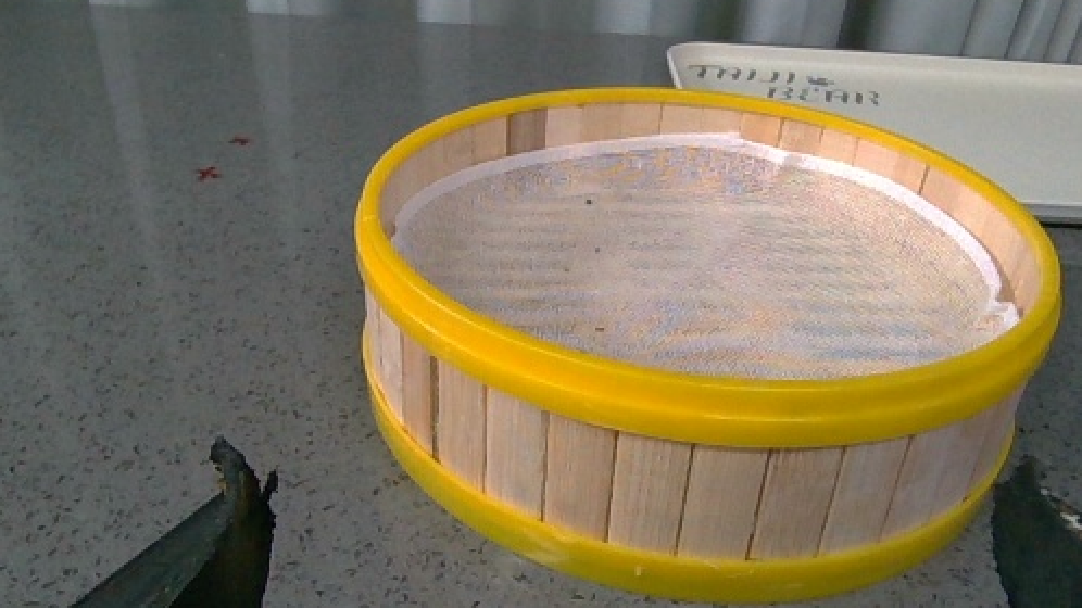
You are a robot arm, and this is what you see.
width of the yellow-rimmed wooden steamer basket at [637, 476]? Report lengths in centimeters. 17.4 centimeters or so.
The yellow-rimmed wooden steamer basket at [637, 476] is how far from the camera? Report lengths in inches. Close to 8.1 inches.
